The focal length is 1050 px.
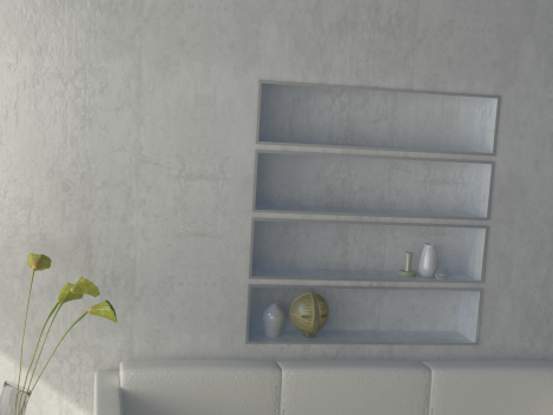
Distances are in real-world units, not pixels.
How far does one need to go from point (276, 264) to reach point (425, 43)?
3.39 feet

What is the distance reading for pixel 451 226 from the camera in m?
4.02

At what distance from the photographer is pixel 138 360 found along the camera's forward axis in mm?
3893

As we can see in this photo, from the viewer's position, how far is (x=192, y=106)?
3.80 metres

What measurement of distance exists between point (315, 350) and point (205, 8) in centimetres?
133

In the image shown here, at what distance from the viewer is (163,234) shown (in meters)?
3.85

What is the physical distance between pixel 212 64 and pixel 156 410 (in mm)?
1247

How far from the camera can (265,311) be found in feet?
13.3

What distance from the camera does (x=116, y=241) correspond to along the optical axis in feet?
12.5

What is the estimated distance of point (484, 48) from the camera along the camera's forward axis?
395 centimetres

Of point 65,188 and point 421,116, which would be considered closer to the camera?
point 65,188

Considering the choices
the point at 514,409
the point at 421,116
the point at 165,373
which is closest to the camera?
the point at 165,373

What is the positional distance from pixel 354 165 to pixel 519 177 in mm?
649

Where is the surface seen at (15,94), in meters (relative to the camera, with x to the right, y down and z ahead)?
(-0.89, -0.39, 3.70)

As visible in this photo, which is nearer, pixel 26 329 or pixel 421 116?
pixel 26 329

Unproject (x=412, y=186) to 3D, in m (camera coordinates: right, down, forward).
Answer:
(0.55, -0.08, 4.20)

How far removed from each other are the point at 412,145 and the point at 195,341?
116 centimetres

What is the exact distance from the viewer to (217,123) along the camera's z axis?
3.82m

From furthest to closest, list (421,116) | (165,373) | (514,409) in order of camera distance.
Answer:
(421,116) > (514,409) > (165,373)

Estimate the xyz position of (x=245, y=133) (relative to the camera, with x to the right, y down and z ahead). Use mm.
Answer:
(-110, -267, 3846)

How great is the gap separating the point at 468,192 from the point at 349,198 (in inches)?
19.7

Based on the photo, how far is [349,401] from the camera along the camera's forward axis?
380 centimetres

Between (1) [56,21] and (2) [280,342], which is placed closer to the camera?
(1) [56,21]
